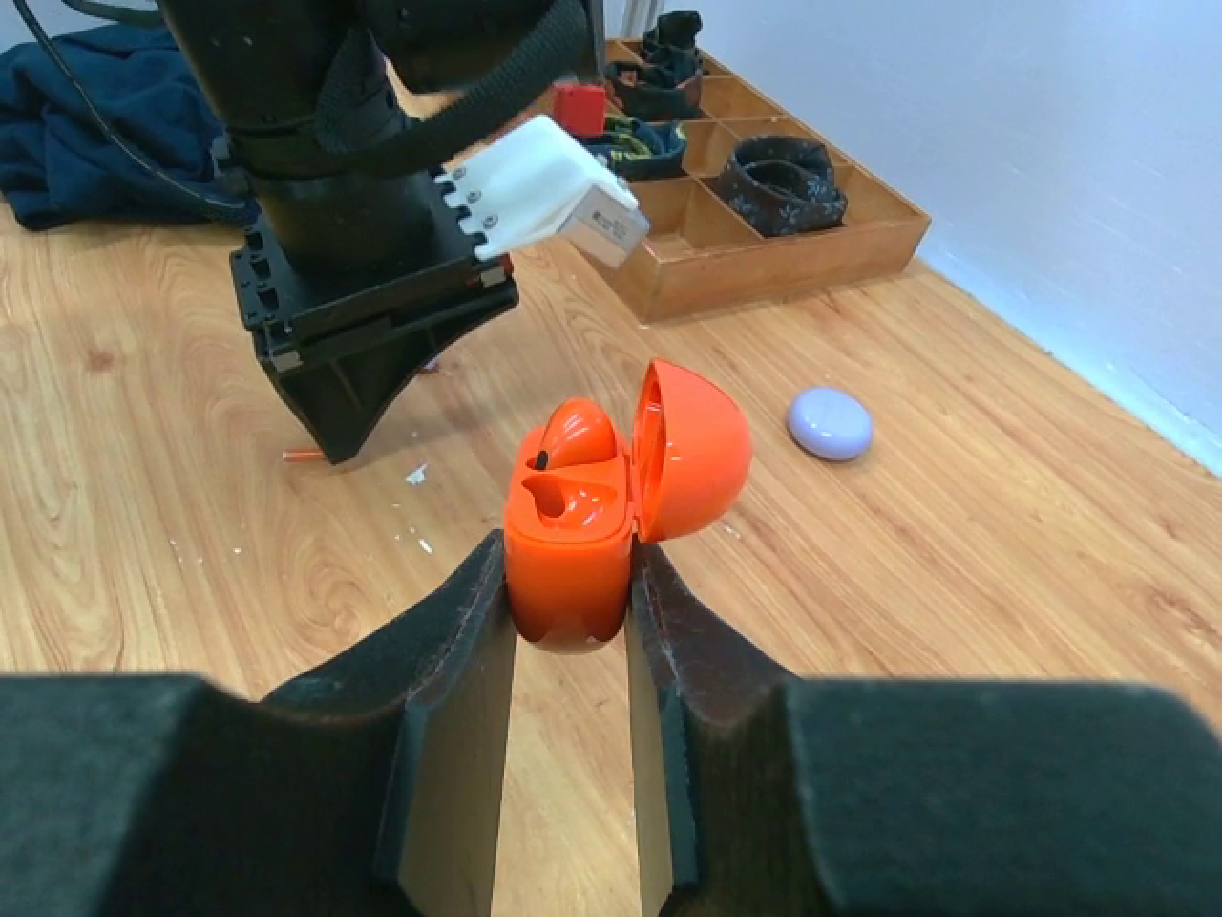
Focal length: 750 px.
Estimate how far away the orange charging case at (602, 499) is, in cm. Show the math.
Physical span: about 4.9 cm
Opposite edges: (509, 604), (707, 381)
Apparent span = sqrt((707 - 509)^2 + (604 - 381)^2) = 298 px
Distance = focal length * physical span / apparent span = 750 * 4.9 / 298 = 12.3 cm
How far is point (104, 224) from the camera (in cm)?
44.7
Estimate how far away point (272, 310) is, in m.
0.266
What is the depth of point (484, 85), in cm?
20.3
